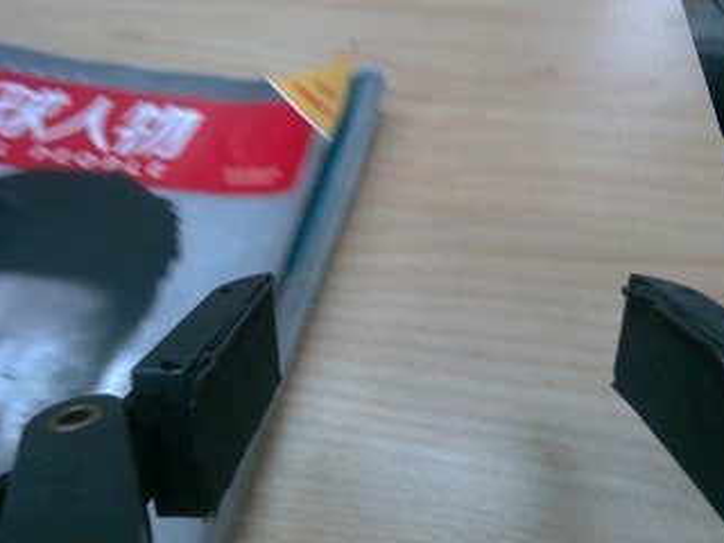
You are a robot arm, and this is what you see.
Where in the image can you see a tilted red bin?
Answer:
not in the image
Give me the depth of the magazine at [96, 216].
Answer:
about 7.0 inches
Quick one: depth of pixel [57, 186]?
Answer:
about 7.3 inches
